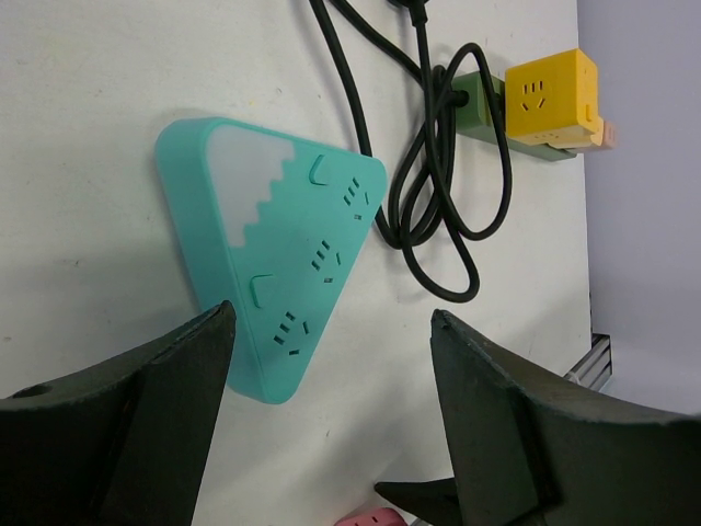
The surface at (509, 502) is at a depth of 7.7 cm.
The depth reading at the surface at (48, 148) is 16.5 cm.
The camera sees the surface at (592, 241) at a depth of 71.3 cm.
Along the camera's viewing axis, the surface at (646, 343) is 68.4 cm out.
